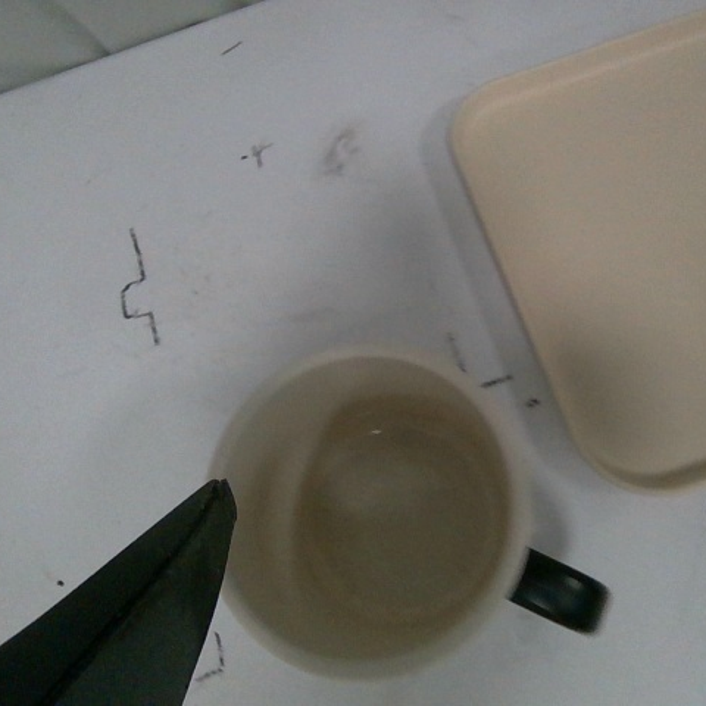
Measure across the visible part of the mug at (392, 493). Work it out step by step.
Actual size ≈ 9.5 cm
Endpoints: (360, 348), (430, 661)
Size in pixels = √((430 − 360)² + (661 − 348)²) = 321 px
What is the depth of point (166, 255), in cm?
30.5
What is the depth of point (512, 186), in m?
0.291
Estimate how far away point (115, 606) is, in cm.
7.0
